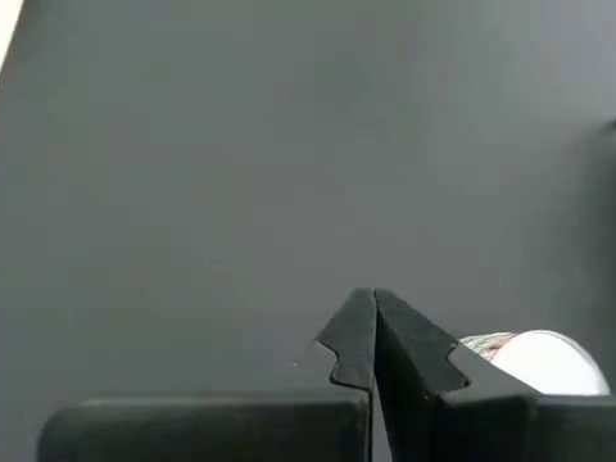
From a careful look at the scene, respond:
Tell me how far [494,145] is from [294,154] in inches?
6.76

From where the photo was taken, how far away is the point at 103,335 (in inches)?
9.61

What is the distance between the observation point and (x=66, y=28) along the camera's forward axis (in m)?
0.29

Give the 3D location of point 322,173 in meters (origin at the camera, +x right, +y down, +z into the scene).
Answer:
(0.011, -0.041, 0.301)

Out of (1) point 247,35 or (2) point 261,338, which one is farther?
(1) point 247,35

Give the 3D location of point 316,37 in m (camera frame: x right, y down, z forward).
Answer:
(0.007, -0.153, 0.332)

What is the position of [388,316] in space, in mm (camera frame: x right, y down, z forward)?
(17, 18, 87)

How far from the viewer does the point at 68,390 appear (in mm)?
233

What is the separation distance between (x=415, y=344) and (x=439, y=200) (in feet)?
0.85

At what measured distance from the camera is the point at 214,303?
0.26 meters

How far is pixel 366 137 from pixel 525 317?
0.18 meters

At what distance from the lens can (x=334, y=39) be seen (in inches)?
13.19

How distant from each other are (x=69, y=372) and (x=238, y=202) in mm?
135

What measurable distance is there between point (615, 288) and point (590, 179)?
0.10m

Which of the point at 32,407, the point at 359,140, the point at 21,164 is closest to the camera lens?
the point at 32,407

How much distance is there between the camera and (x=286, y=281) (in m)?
0.27

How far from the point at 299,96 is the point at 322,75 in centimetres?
2.9

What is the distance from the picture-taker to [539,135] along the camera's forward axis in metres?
0.35

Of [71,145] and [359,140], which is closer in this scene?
[71,145]

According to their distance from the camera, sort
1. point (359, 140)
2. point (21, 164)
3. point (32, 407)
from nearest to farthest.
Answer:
point (32, 407), point (21, 164), point (359, 140)

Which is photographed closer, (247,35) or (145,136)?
(145,136)

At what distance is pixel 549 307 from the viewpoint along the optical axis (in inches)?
12.19

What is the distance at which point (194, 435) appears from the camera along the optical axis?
1.44 inches
